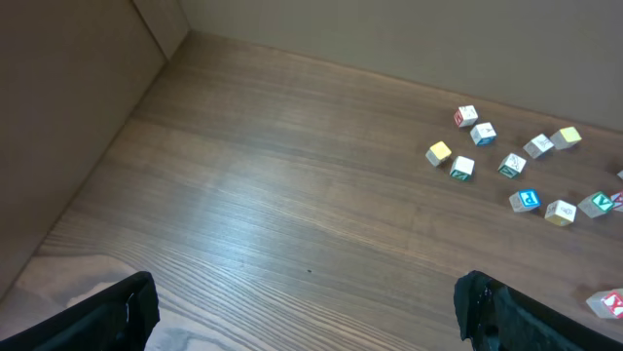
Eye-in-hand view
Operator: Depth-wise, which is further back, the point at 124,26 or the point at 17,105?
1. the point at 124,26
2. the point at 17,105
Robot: 1
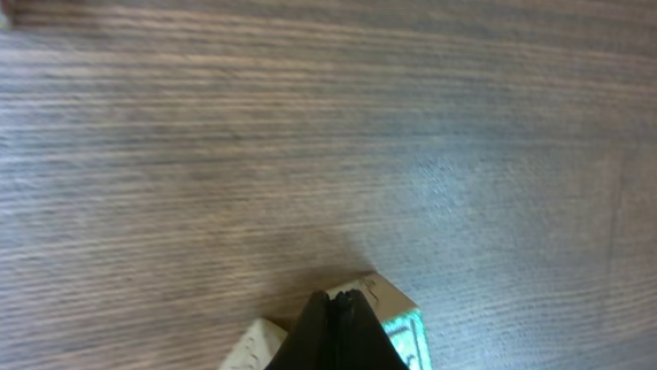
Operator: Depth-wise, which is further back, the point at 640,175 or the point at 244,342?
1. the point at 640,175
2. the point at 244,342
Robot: 1
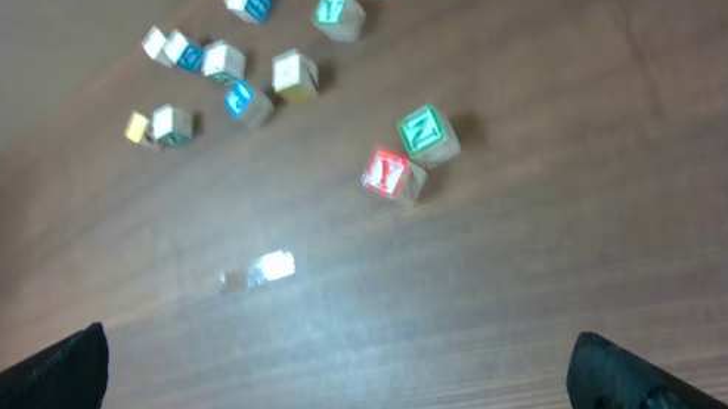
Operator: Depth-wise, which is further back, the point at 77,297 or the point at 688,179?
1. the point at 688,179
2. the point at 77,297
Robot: 2
